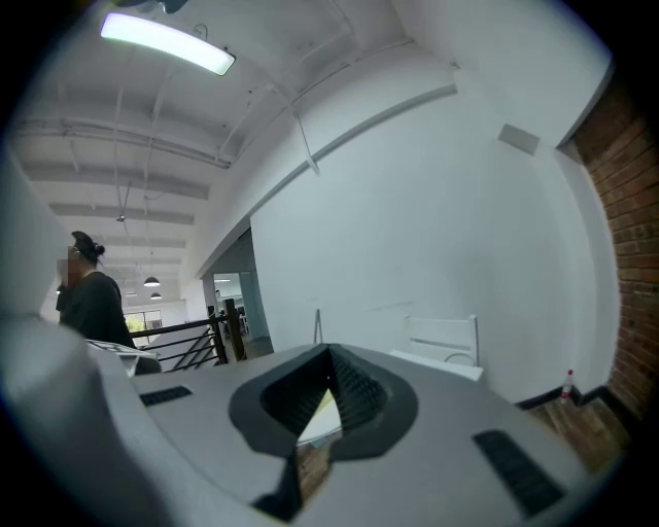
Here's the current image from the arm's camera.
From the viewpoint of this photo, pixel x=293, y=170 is 121 cm away.
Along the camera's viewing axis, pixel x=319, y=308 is 112 cm out.
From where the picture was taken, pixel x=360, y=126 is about 89 cm away.
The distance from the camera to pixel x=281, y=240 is 136 cm.
